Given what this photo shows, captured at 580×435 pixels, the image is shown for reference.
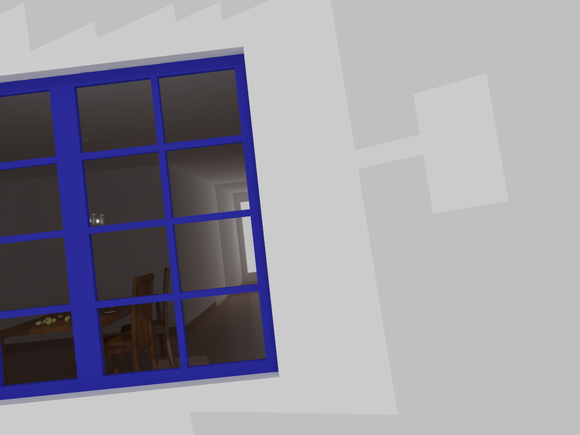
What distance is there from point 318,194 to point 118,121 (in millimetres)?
3124

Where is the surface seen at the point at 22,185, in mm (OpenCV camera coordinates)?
(-3991, -477, 7490)

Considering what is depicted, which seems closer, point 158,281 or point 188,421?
point 188,421

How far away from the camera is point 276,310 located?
2.15 metres

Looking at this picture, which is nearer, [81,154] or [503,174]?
[503,174]

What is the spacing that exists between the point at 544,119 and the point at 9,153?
5.36 m

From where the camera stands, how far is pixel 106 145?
568 cm

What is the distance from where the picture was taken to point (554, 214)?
212 cm

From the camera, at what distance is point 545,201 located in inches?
83.7

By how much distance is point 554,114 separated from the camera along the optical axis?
83.9 inches

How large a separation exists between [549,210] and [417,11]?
1.02 m

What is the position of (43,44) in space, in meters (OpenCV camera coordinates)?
(-1.08, -0.76, 2.20)

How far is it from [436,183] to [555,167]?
50 centimetres

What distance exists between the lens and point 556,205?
2.12 meters

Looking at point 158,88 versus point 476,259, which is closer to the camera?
point 476,259

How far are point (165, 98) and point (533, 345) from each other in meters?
3.21

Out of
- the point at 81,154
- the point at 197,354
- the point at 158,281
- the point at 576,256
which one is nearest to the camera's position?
the point at 576,256

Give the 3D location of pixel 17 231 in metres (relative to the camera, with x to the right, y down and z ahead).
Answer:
(-4.05, 0.21, 7.48)

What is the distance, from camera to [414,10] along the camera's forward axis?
85.0 inches

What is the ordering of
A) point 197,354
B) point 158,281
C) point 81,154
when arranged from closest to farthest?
point 81,154, point 197,354, point 158,281

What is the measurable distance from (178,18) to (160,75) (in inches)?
10.2

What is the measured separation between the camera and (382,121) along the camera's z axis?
2.15 meters

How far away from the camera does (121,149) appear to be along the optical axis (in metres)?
2.27
